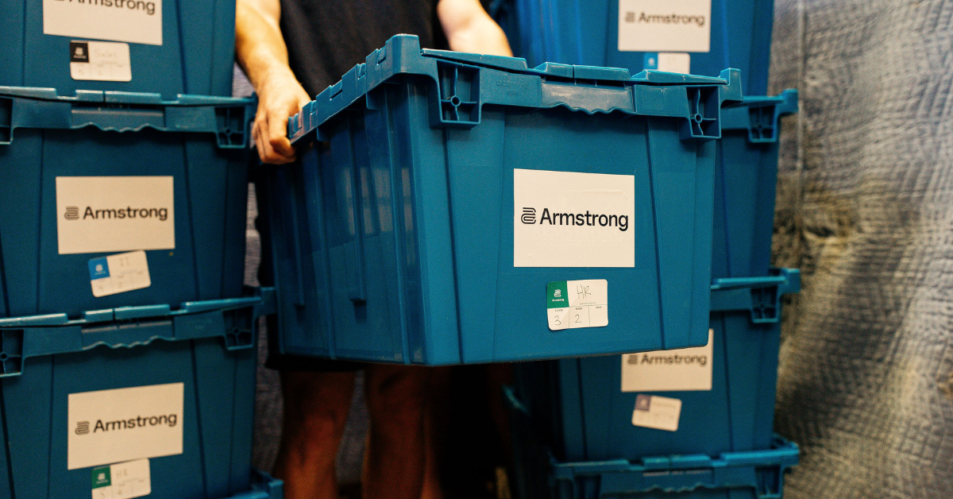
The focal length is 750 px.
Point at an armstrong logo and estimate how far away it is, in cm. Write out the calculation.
Pixel: (576, 218)
Endpoints: (520, 217), (628, 222)
Span in pixels = √((628 − 520)² + (222 − 217)²) = 108 px
Physical span ≈ 13.2 cm
Depth = focal length × physical span ÷ span in pixels = 750 × 13.2 ÷ 108 = 91.7 cm
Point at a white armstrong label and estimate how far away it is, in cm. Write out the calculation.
Pixel: (114, 214)
Endpoints: (56, 214), (173, 213)
Span in pixels = √((173 − 56)² + (214 − 213)²) = 117 px
Physical span ≈ 17.8 cm
Depth = focal length × physical span ÷ span in pixels = 750 × 17.8 ÷ 117 = 114.1 cm
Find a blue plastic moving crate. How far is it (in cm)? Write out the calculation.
Pixel: (476, 207)
Endpoints: (271, 230), (713, 188)
Span in pixels = √((713 − 271)² + (230 − 188)²) = 444 px
Physical span ≈ 54.3 cm
Depth = focal length × physical span ÷ span in pixels = 750 × 54.3 ÷ 444 = 91.7 cm
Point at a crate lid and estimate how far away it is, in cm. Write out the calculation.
Pixel: (520, 88)
Endpoints: (295, 114), (738, 95)
Span in pixels = √((738 − 295)² + (114 − 95)²) = 443 px
Physical span ≈ 53.4 cm
Depth = focal length × physical span ÷ span in pixels = 750 × 53.4 ÷ 443 = 90.4 cm
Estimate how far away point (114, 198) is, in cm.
114.5
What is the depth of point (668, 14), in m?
1.300
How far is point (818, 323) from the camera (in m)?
1.619
